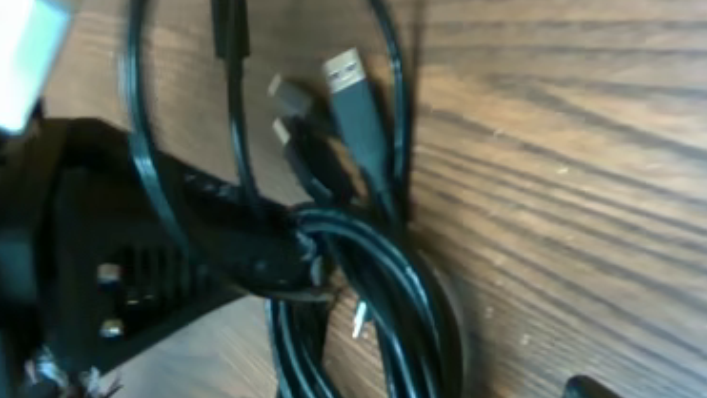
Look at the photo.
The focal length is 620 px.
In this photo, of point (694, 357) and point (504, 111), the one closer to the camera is point (694, 357).
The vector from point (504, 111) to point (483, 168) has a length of 1.7 cm.
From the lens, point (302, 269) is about 20.6 cm away.
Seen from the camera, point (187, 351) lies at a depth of 34.3 cm.
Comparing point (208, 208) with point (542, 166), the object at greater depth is point (208, 208).
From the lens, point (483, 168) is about 17.3 cm away.
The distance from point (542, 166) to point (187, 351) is 25.0 cm.
